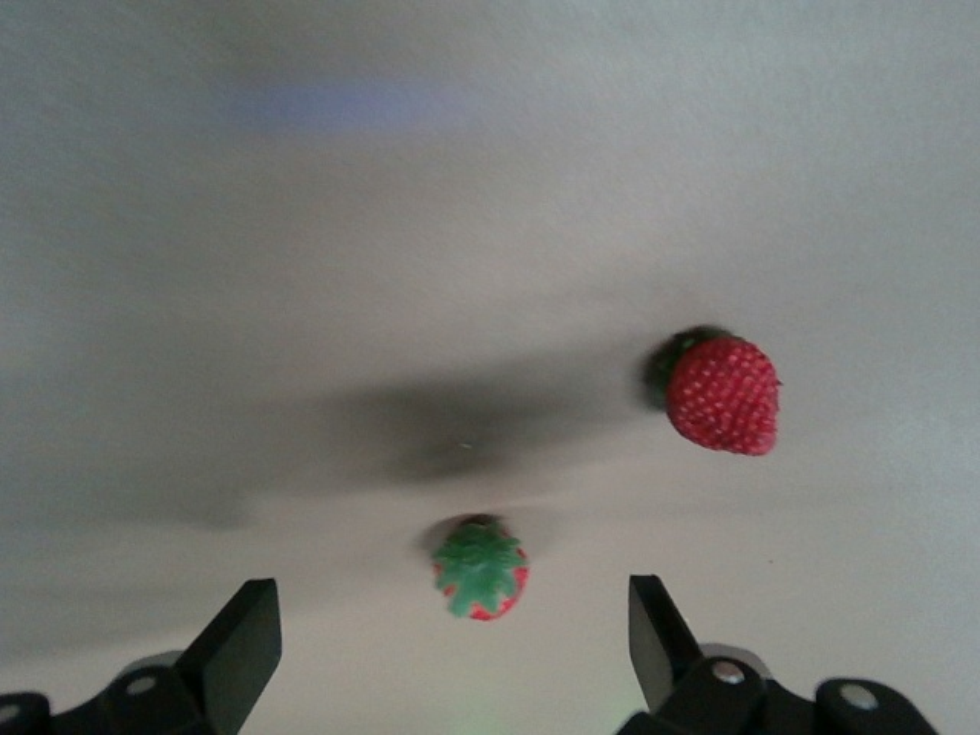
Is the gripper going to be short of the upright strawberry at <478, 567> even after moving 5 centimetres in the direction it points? nope
